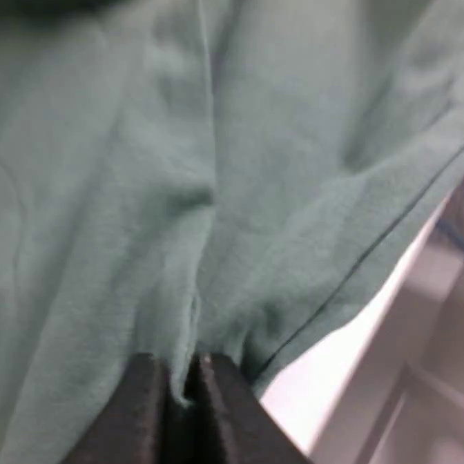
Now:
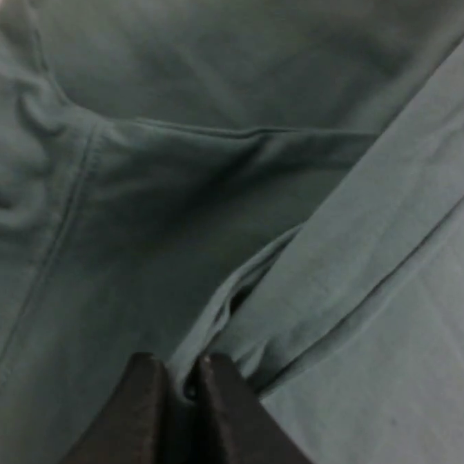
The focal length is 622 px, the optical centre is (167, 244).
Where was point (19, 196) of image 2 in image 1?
out of view
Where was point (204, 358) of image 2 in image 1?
on the gripper
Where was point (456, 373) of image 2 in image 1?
out of view
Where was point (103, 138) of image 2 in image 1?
out of view
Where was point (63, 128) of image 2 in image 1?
out of view
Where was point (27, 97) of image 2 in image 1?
out of view
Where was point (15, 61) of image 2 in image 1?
out of view
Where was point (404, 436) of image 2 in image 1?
out of view
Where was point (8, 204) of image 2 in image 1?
out of view
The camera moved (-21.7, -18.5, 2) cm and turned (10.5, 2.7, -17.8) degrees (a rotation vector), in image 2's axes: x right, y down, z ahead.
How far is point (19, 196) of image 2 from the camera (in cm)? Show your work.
In image 1: out of view, so can't triangulate
Depth by eye ~ 15.7 cm
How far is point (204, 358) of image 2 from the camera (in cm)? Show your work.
In image 1: it moves with the camera, so can't triangulate
Depth by eye ~ 11.3 cm
